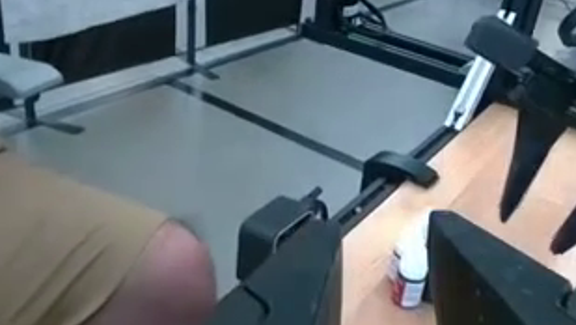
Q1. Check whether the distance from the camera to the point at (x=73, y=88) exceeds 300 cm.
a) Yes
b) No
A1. b

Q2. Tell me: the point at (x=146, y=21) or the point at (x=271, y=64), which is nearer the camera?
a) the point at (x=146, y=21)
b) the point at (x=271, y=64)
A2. a

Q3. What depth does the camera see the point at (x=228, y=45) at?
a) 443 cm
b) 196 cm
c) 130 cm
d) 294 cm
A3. d

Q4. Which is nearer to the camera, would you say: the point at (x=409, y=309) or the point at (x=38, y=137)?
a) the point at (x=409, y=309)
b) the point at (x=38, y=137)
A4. a

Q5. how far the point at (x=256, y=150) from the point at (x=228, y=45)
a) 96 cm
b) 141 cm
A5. a

